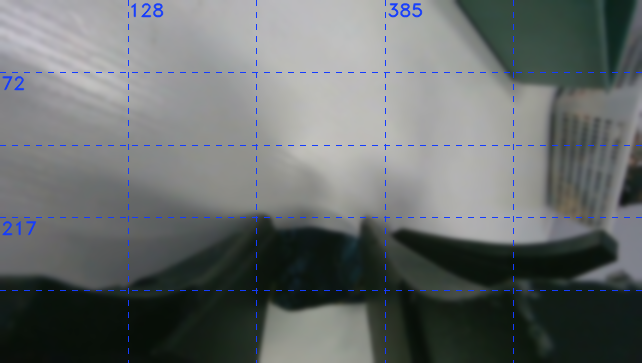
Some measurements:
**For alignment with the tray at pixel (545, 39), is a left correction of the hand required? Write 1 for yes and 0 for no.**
0

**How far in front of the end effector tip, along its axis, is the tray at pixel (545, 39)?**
Roughly 16.4 cm.

